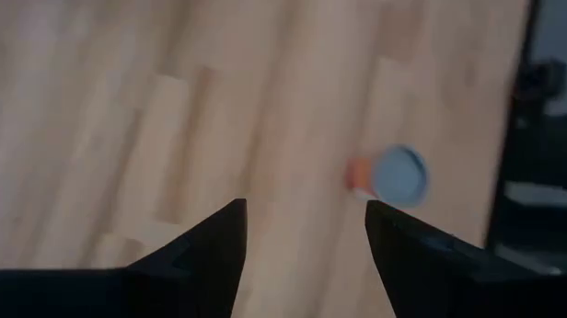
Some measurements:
Question: Which one's nearer, the spot at pixel (377, 18) or the can located at (392, 174)?
Answer: Of the spot at pixel (377, 18) and the can located at (392, 174), nearest the camera position is the can located at (392, 174).

Question: Can you tell how far the spot at pixel (505, 132) is from the camera? (in millimeters)
Answer: The spot at pixel (505, 132) lies at roughly 415 mm from the camera.

Question: Along the viewing direction, how far away is the spot at pixel (427, 43)? (in millimeters)
Answer: The spot at pixel (427, 43) lies at roughly 415 mm from the camera.

Question: Distance, the spot at pixel (205, 299) to the spot at pixel (51, 56)? (in millimeters)
Answer: As the crow flies, the spot at pixel (205, 299) to the spot at pixel (51, 56) is 434 mm.

Question: State how much farther from the camera the spot at pixel (51, 56) is than the spot at pixel (414, 289). (in millimeters)
Answer: Relative to the spot at pixel (414, 289), the spot at pixel (51, 56) is further back by 292 mm.

Question: What is the distance between the camera and the spot at pixel (205, 299)? (in millimeters)
Answer: The depth of the spot at pixel (205, 299) is 66 mm.

Question: How far does the spot at pixel (283, 94) lie from the point of view of this shot? (in millimeters)
Answer: From where the picture was taken, the spot at pixel (283, 94) is about 390 mm away.

Question: Checking: how far is the spot at pixel (427, 43) from the can located at (392, 174)? (in millimeters)
Answer: The can located at (392, 174) lies at a distance from the spot at pixel (427, 43) of about 223 mm.

